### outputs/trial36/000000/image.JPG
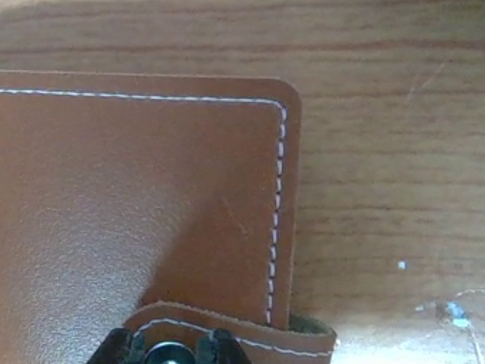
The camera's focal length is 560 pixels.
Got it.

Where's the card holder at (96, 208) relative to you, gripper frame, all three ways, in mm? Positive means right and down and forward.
(-15, -16, +20)

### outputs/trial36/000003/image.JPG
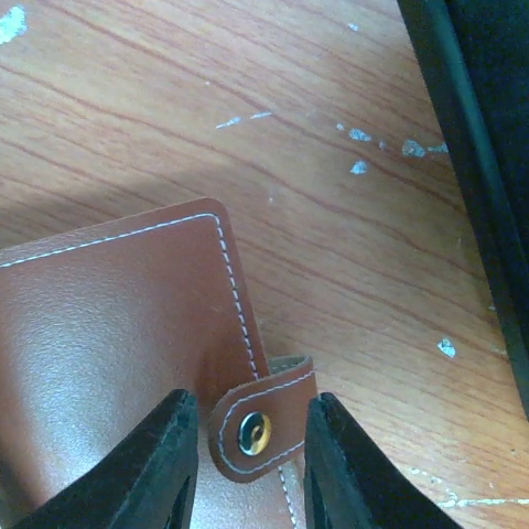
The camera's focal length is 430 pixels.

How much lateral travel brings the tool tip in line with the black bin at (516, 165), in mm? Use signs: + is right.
+54

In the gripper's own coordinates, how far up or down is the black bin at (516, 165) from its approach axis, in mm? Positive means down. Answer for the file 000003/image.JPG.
-50

